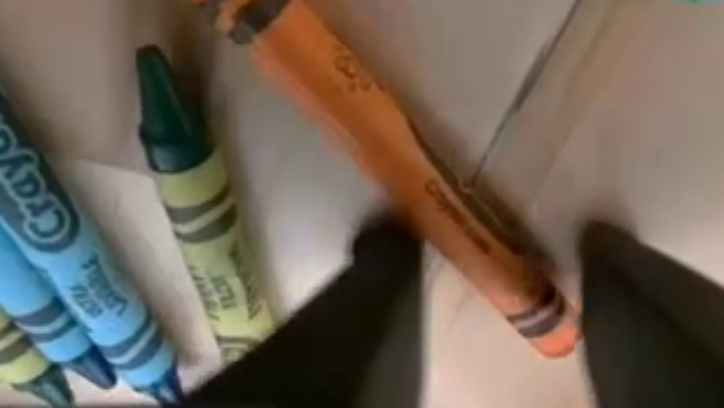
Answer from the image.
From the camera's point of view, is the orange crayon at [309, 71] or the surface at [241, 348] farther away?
surface at [241, 348]
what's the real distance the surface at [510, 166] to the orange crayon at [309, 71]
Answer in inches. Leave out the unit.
1.2
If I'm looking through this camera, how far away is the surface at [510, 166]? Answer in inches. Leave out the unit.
3.8
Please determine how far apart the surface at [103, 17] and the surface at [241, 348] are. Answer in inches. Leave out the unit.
2.1
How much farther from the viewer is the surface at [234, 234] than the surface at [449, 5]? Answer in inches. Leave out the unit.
0.9
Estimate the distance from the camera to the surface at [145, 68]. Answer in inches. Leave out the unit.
3.4
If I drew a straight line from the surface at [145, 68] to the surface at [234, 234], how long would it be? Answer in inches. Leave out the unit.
1.0
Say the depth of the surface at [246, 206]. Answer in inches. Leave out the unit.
4.1
